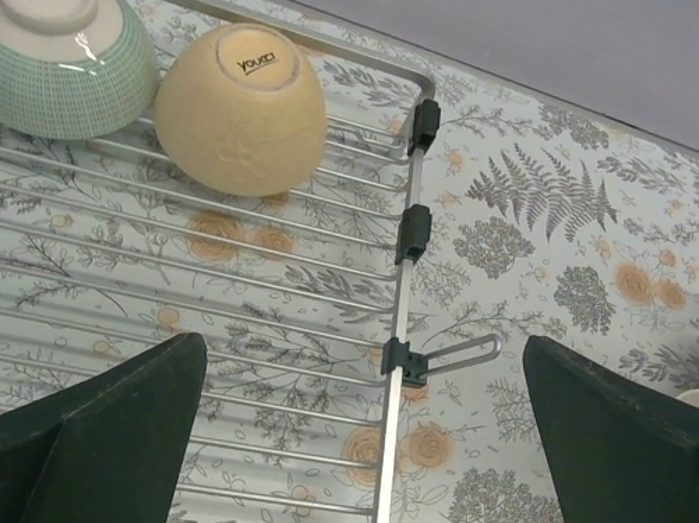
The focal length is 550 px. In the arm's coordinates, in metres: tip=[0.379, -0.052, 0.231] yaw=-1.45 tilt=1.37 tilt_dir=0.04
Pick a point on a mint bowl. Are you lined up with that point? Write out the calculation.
Mint bowl: pixel (56, 42)
Where the gripper would land if lowered vertically: (249, 464)
Gap right in the image ≈ -0.139 m
Gap up in the image ≈ 0.199 m
Image right, in the arm's axes = (cos(yaw), sin(yaw)) = (cos(-1.45), sin(-1.45)) = (0.121, -0.993)
Image up, in the arm's axes = (-sin(yaw), cos(yaw)) = (0.993, 0.121)
Move = gap right × image right + gap up × image up = -0.139 × (0.121, -0.993) + 0.199 × (0.993, 0.121) = (0.181, 0.162) m
Goal = tip + move = (0.379, -0.052) + (0.181, 0.162) = (0.560, 0.110) m
Length of the move = √(0.181² + 0.162²) = 0.243 m
Lined up (within 0.02 m)? 0.243 ≥ 0.02, so no
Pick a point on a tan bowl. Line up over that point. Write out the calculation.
Tan bowl: pixel (240, 108)
Where the gripper would land if lowered vertically: (249, 464)
Gap right in the image ≈ -0.038 m
Gap up in the image ≈ 0.172 m
Image right, in the arm's axes = (cos(yaw), sin(yaw)) = (cos(-1.45), sin(-1.45)) = (0.121, -0.993)
Image up, in the arm's axes = (-sin(yaw), cos(yaw)) = (0.993, 0.121)
Move = gap right × image right + gap up × image up = -0.038 × (0.121, -0.993) + 0.172 × (0.993, 0.121) = (0.166, 0.059) m
Goal = tip + move = (0.379, -0.052) + (0.166, 0.059) = (0.545, 0.007) m
Length of the move = √(0.166² + 0.059²) = 0.176 m
Lined up to begin with (within 0.02 m)? 0.176 ≥ 0.02, so no
